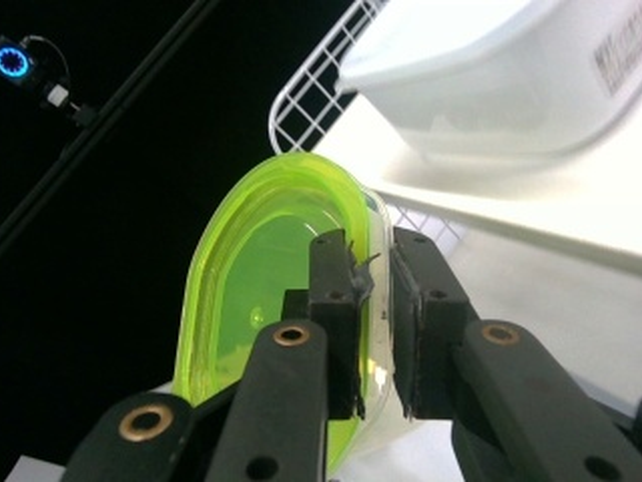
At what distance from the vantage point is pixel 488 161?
0.625 feet

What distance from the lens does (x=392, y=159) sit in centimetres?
26.2

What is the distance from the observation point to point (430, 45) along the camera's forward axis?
0.506ft

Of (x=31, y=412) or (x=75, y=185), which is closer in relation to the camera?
(x=75, y=185)

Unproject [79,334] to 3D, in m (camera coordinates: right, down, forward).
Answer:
(-0.647, 0.250, 1.176)

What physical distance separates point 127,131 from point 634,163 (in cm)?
111.8

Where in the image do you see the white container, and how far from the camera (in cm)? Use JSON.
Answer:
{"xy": [518, 69], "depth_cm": 13.6}

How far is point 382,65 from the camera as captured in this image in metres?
0.18

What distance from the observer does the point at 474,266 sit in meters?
0.42

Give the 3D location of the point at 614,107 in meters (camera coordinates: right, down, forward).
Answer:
(0.100, -0.045, 0.145)

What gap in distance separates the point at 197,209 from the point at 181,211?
1.67 inches

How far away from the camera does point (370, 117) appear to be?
0.33 metres

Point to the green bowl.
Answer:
[251,280]

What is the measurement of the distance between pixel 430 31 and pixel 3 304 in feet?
4.09

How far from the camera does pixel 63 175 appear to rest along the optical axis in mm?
1032

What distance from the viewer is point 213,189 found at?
47.31 inches

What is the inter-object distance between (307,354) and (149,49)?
115.2cm

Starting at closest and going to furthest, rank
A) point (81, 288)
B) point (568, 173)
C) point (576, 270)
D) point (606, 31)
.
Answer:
point (606, 31), point (568, 173), point (576, 270), point (81, 288)

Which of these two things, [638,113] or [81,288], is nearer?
[638,113]
